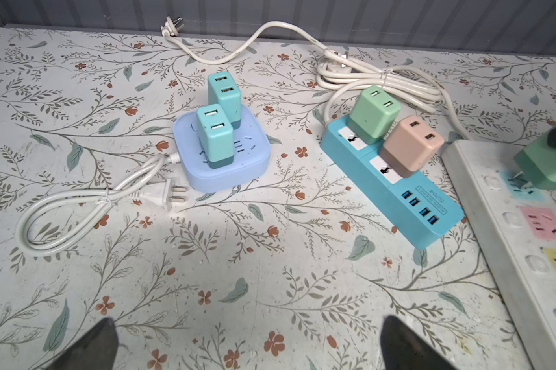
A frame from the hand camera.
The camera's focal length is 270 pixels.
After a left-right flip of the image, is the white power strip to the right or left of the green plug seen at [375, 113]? left
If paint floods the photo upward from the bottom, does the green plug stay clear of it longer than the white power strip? yes
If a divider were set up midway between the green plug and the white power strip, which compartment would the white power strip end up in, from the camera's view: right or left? right
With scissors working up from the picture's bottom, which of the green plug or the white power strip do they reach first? the white power strip
